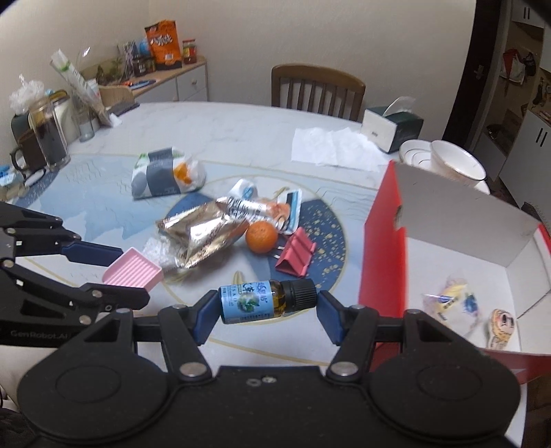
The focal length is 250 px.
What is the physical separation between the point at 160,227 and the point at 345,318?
0.266 meters

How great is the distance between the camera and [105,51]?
703mm

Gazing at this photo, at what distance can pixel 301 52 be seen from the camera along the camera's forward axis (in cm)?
98.0

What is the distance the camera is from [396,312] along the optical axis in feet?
0.480

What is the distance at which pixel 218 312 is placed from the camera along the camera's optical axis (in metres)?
0.131

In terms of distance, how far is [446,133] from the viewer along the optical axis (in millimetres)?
2302

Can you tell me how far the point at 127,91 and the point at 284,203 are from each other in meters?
0.733

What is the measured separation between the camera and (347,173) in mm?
430

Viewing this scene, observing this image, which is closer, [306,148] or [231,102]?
[306,148]

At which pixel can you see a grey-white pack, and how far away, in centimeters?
(165, 176), 34.9 centimeters

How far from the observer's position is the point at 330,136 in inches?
20.19

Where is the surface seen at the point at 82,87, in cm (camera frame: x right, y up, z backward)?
(-48.2, 38.1, -44.1)

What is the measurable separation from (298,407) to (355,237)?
30.6 centimetres

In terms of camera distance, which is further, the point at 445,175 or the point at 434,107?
the point at 434,107

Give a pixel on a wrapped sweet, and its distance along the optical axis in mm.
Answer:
(448, 300), 208 mm

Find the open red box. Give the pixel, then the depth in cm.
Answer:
[382, 248], 22.6 cm

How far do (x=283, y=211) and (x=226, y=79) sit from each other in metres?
1.160

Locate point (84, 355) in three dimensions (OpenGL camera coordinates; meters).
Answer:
(-0.050, -0.032, -0.050)

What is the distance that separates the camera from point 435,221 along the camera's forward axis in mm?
294

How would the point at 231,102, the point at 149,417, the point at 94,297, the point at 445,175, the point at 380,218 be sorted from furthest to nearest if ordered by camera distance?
the point at 231,102 → the point at 445,175 → the point at 380,218 → the point at 94,297 → the point at 149,417

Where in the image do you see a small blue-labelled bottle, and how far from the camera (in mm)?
(267,302), 137 mm
